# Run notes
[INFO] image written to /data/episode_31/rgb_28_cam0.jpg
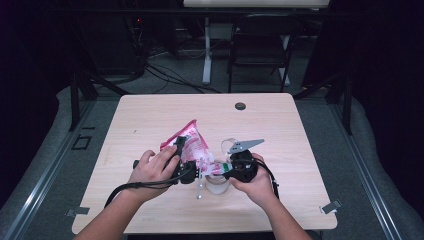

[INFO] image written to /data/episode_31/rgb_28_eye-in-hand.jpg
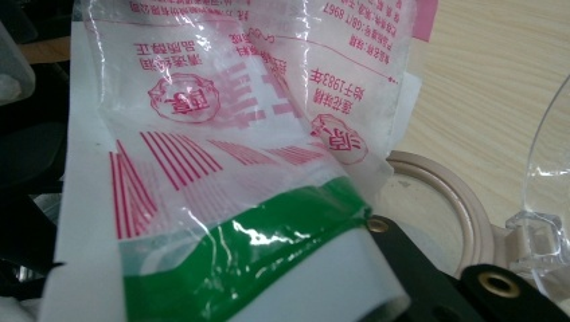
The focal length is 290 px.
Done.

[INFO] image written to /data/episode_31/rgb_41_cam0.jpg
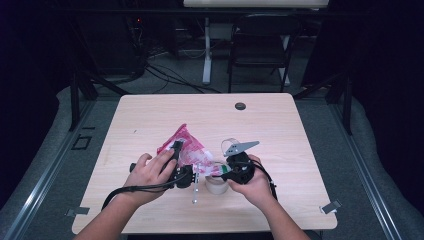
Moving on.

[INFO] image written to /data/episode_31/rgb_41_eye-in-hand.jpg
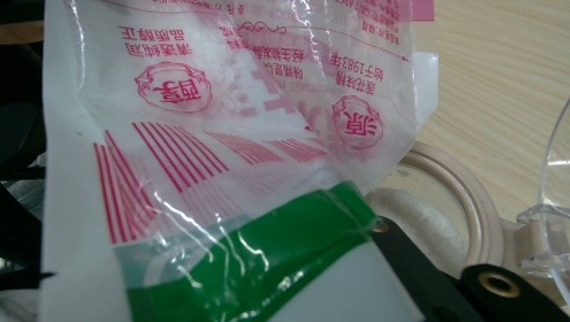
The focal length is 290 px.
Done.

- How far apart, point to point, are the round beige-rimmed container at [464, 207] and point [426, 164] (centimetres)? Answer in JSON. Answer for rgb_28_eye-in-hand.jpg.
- {"answer_cm": 2.4}
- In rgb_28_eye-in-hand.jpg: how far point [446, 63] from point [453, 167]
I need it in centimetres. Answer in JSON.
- {"answer_cm": 12.2}
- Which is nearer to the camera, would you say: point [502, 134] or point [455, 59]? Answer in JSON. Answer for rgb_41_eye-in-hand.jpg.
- {"answer": "point [502, 134]"}
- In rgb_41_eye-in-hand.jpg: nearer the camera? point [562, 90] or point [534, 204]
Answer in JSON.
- {"answer": "point [534, 204]"}
